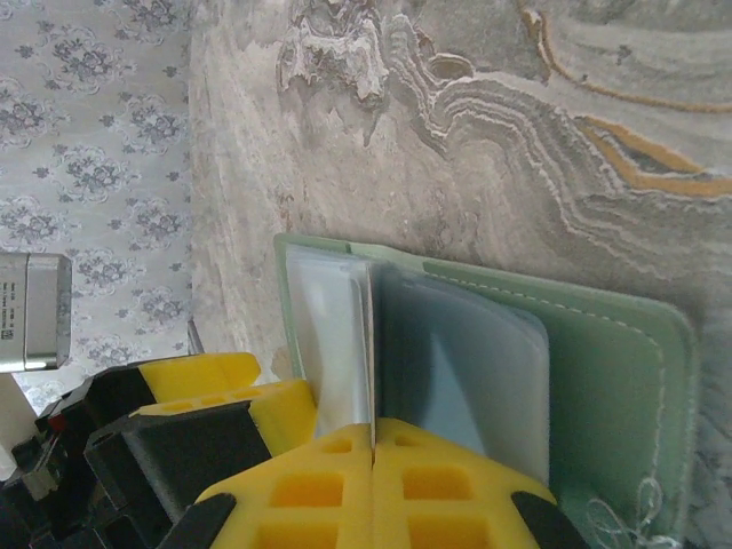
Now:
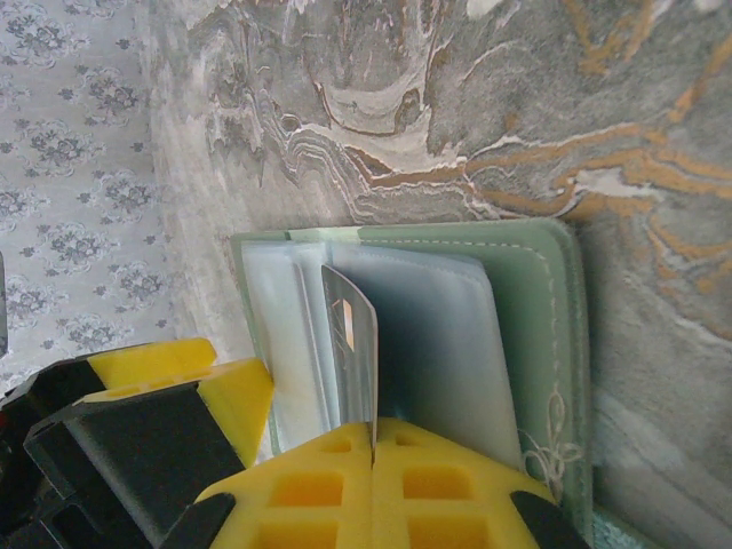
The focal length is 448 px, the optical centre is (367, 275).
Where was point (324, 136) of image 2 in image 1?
[526, 94]
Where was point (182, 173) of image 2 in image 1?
[229, 109]
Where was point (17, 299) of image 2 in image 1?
[27, 222]
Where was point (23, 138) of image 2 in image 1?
[45, 44]
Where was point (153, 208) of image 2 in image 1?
[180, 142]
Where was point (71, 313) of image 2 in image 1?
[82, 245]
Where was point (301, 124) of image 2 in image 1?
[475, 70]
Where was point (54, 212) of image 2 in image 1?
[73, 132]
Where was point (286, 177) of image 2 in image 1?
[422, 141]
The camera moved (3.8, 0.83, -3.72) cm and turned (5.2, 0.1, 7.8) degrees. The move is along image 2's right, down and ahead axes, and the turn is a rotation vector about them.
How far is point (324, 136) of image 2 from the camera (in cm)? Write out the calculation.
In image 1: (526, 94)
Lens distortion: small
Without the rotation = (526, 94) rotated by (-5.2, -0.1, -7.8) degrees = (497, 121)
Parallax in x = 497 - 324 = 173 px
Pixels from centre = 497 - 367 = 130 px
Depth = (focal length × move right - pixels from centre × move ahead) / parallax = (448 × 3.8 - 130 × (-3.72)) / 173 = (1702.4 - (-483.6)) / 173 = 2186 / 173 = 12.6 cm
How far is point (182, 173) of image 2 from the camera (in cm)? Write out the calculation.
In image 1: (229, 109)
Lens distortion: small
Without the rotation = (229, 109) rotated by (-5.2, -0.1, -7.8) degrees = (214, 173)
Parallax in x = 214 - 182 = 32 px
Pixels from centre = 214 - 367 = -153 px
Depth = (focal length × move right - pixels from centre × move ahead) / parallax = (448 × 3.8 - (-153) × (-3.72)) / 32 = (1702.4 - 569.16) / 32 = 1133.24 / 32 = 35.4 cm
